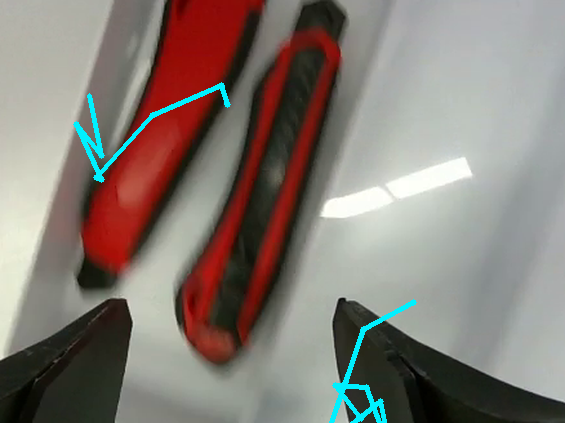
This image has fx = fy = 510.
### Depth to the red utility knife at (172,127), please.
0.201 meters

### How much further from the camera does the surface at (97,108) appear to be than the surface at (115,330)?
0.064 meters

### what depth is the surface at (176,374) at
0.223 meters

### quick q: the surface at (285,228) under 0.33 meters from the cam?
Yes

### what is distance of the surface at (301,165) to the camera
0.197 meters

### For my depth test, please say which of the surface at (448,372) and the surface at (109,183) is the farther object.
The surface at (109,183)

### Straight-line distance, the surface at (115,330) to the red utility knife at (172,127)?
0.097 meters

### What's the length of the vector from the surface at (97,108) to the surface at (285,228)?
0.087 meters

